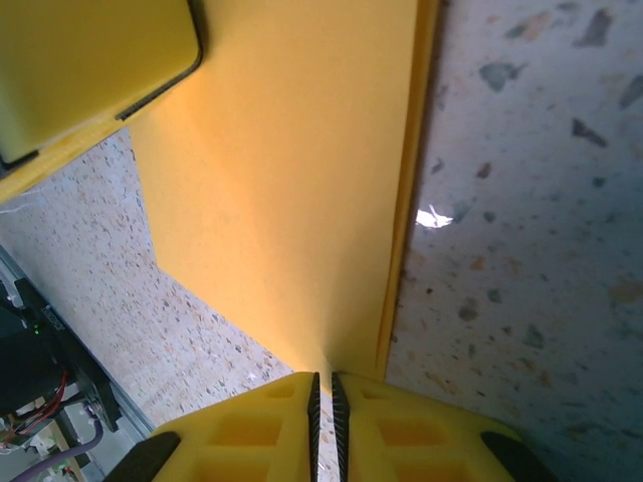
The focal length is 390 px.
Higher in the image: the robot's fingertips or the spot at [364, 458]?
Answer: the robot's fingertips
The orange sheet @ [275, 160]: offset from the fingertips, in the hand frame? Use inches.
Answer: 0.4 inches left, 2.1 inches up and 0.3 inches forward
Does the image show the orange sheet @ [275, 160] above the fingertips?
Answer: yes
